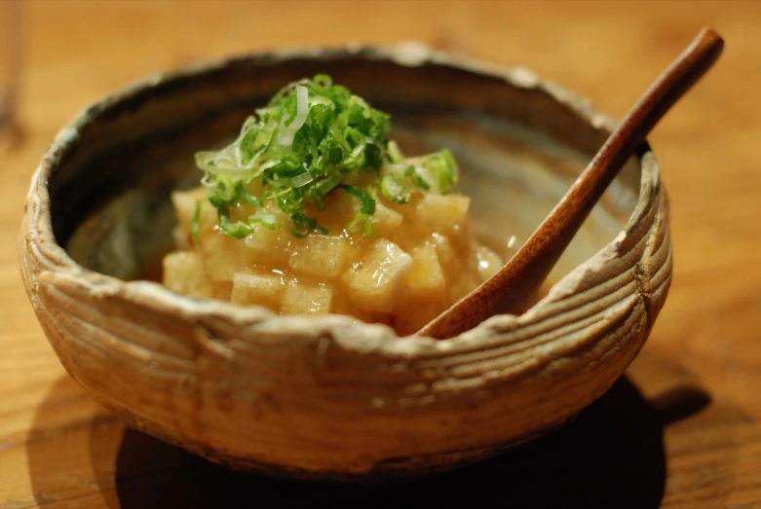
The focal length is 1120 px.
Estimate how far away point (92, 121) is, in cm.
27.3
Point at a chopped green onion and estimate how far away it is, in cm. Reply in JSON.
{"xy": [315, 160], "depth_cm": 26.0}
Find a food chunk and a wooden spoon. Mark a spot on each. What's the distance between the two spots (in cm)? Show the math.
Food chunk: at (378, 276), depth ≈ 25.1 cm
Wooden spoon: at (578, 198), depth ≈ 25.9 cm
Difference in the image plane ≈ 5.0 cm
Depth difference = 25.9 - 25.1 = 0.8 cm
Straight-line distance = √(difference in the image plane² + depth difference²) = √(5.0² + 0.8²) = 5.1 cm
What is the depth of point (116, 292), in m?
0.209
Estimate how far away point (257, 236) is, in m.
0.258
